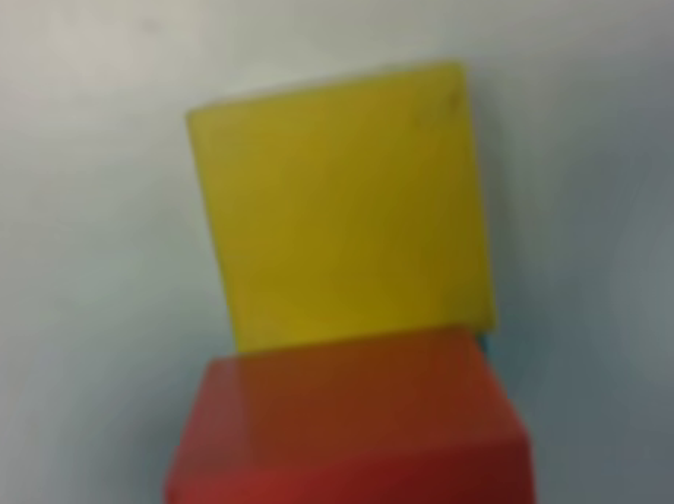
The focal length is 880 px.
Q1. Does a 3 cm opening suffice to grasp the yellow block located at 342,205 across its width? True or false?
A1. False.

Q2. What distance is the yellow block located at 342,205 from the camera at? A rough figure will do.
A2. 13 cm.

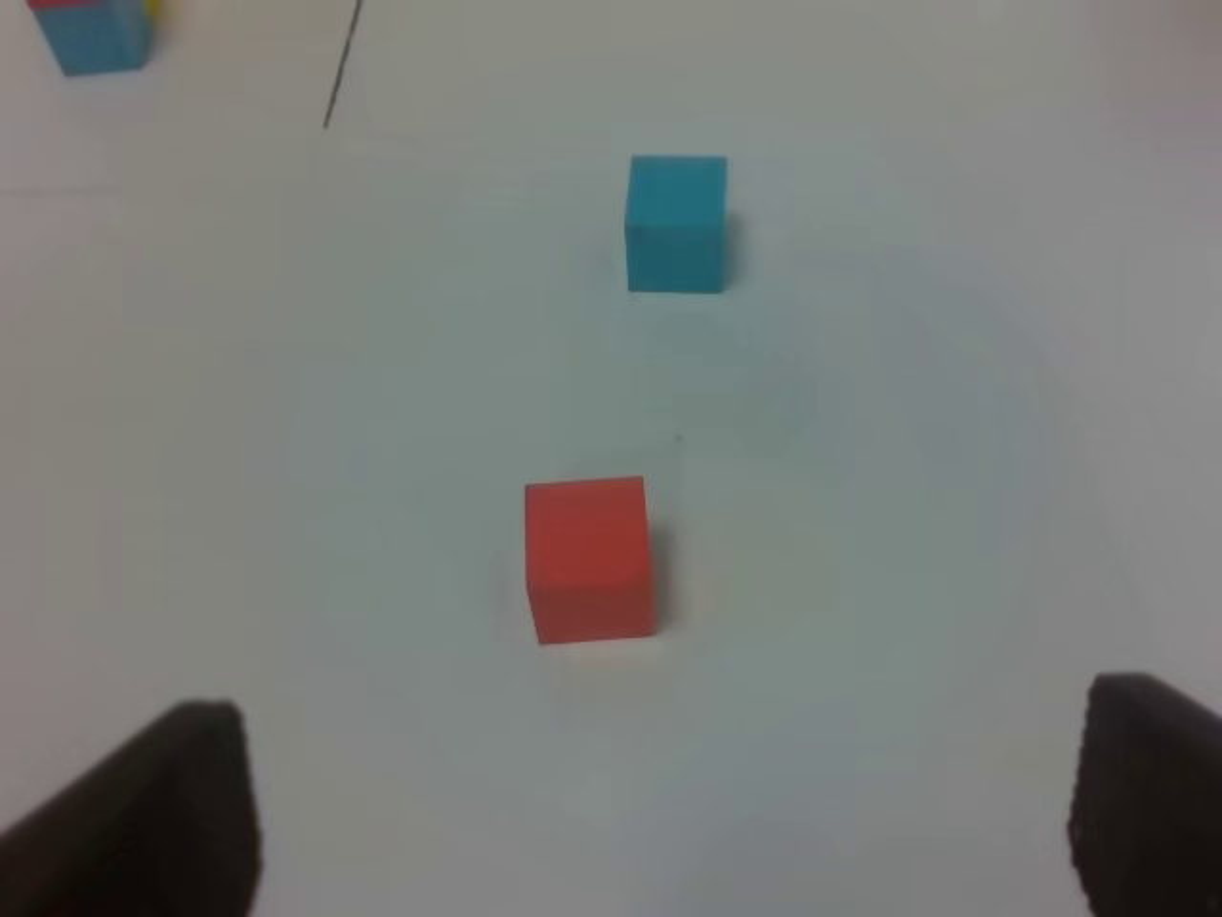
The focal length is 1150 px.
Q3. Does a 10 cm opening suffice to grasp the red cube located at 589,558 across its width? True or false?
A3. True.

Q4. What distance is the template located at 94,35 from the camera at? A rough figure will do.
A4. 59 cm.

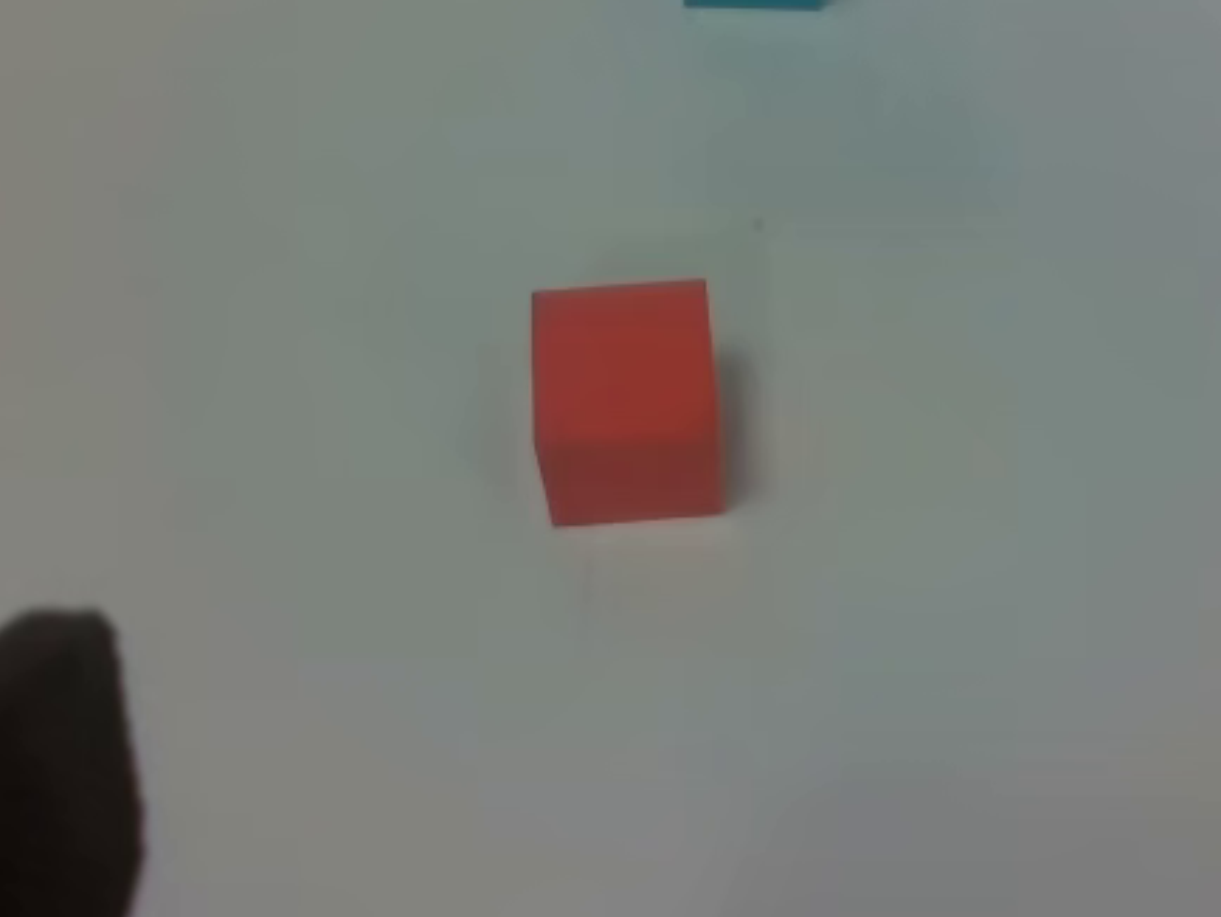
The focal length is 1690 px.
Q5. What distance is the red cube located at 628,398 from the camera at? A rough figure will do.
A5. 36 cm.

